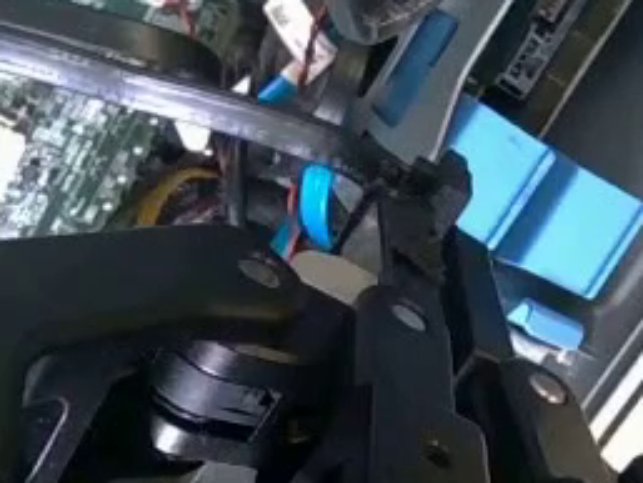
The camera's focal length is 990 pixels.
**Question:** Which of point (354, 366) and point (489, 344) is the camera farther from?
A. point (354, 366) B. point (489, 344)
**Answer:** B

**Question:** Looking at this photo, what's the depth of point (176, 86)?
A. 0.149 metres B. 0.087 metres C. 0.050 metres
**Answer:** A

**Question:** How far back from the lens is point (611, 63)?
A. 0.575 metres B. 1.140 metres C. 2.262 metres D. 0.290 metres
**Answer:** D

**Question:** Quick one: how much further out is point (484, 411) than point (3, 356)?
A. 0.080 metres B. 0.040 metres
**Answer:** B

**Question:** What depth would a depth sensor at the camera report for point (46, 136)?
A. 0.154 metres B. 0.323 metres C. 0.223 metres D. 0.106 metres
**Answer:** B

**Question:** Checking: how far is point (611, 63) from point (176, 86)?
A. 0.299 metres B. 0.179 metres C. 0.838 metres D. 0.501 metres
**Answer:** B

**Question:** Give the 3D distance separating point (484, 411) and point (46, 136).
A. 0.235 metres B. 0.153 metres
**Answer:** A

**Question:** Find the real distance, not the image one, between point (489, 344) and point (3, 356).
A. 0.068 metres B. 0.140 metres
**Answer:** A

